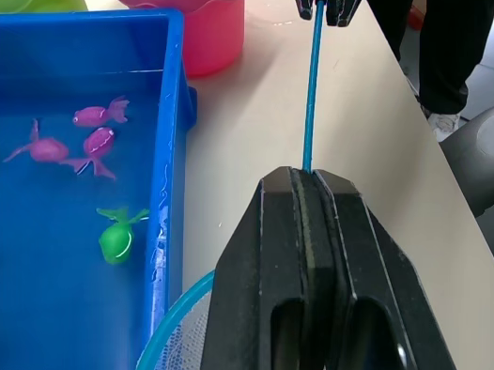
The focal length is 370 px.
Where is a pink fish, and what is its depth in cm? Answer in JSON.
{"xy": [94, 115], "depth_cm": 27.0}
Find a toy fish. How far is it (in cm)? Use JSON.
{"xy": [115, 241], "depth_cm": 21.2}
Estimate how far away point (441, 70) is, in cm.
90.6
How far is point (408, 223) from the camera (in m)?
0.266
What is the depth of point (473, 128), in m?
0.384
